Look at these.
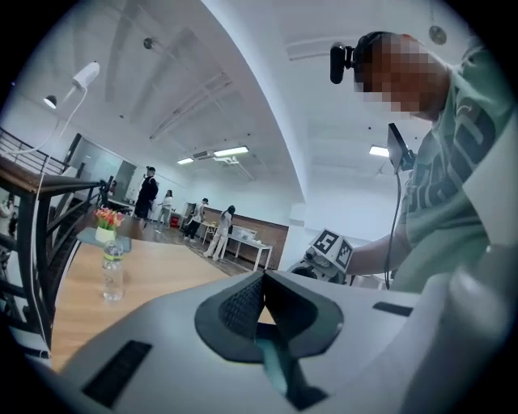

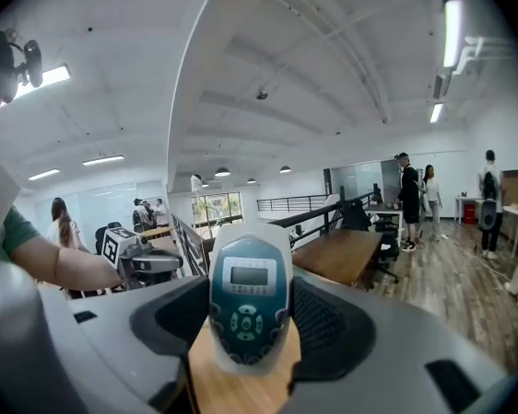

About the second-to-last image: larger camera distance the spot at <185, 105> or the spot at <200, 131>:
The spot at <200, 131>
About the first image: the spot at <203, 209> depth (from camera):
4.1 meters
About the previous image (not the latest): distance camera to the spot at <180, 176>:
5.3 meters
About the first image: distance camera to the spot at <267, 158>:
3.6 meters
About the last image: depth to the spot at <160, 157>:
4.1 meters
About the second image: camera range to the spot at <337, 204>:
1.8 meters
